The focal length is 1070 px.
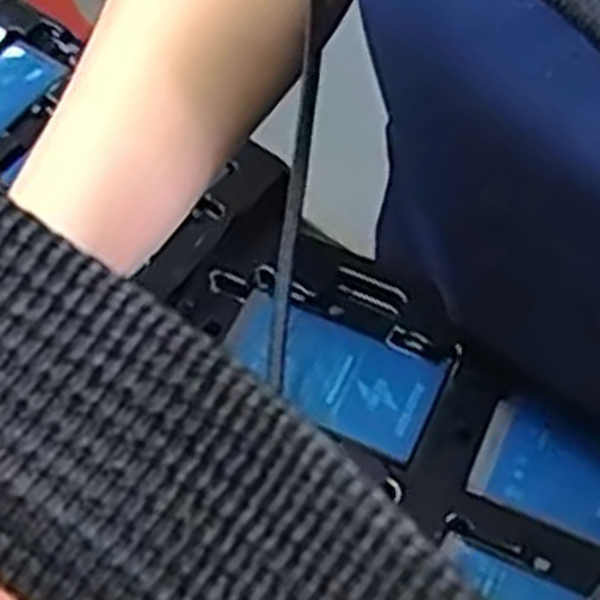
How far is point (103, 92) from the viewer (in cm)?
37.1

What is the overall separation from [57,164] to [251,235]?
0.691ft

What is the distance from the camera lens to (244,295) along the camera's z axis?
0.430 metres

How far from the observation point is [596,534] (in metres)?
0.379

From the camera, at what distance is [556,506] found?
384 millimetres

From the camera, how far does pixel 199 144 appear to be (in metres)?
0.387

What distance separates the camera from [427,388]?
1.342 feet

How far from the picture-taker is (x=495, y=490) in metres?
0.388

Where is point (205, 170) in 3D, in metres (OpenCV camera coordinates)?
(-0.034, -0.047, 0.393)

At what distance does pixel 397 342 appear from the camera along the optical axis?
418 mm

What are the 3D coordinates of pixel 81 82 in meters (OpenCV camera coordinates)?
(-0.077, -0.076, 0.378)

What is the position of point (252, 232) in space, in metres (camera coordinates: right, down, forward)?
(-0.025, -0.036, 0.574)

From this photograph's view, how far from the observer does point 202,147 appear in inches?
15.29

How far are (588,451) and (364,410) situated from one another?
0.276ft

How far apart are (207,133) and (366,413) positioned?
0.119 m
